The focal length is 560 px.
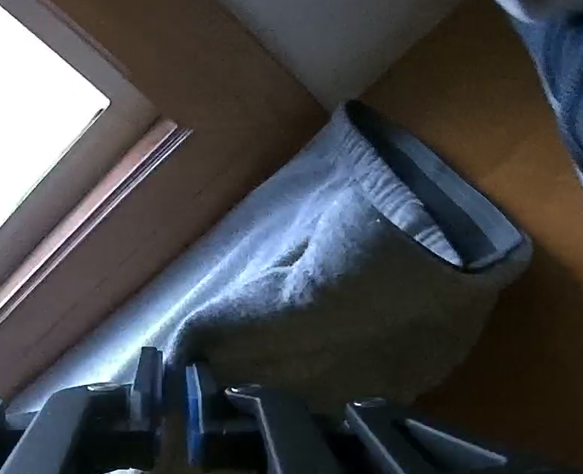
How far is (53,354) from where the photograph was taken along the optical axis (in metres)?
0.600

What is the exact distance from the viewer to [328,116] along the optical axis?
1.695 feet

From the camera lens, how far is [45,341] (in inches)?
23.28

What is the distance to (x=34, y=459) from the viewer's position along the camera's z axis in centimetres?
6.7

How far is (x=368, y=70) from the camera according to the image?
1.652 feet

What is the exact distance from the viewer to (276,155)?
1.717 feet
